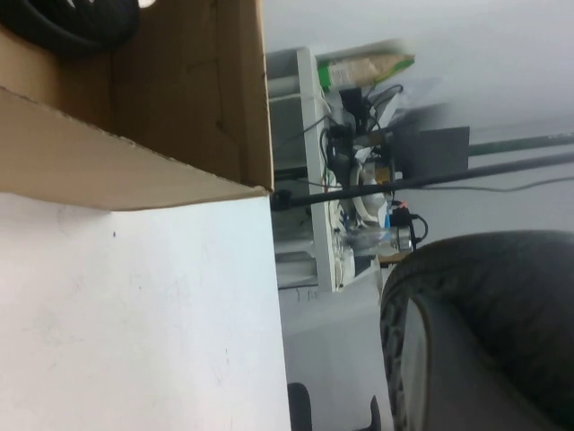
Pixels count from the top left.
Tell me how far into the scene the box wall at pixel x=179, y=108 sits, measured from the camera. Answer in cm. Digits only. 38
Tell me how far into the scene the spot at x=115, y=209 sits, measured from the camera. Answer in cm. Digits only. 39
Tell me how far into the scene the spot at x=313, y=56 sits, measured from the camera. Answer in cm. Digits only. 128
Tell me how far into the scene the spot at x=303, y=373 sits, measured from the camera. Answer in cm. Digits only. 234
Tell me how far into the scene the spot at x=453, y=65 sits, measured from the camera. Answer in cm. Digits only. 144
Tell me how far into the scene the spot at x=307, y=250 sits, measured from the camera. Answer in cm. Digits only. 208
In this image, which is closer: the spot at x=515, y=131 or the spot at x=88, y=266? spot at x=88, y=266
